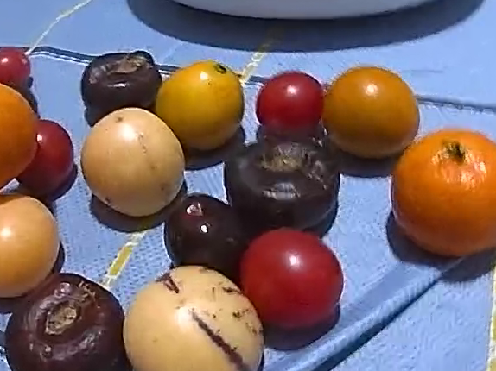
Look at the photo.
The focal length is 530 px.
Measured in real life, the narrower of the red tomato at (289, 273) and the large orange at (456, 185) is the red tomato.
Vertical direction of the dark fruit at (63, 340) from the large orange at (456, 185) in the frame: down
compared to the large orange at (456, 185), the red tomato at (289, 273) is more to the left in this shot.
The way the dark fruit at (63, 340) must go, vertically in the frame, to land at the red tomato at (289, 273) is up.
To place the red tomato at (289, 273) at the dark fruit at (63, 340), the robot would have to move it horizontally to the left in the image.
